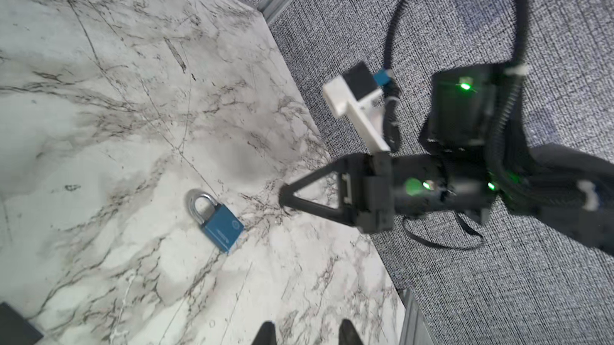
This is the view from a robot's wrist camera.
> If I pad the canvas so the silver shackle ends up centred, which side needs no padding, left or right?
right
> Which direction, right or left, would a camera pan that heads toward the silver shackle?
left
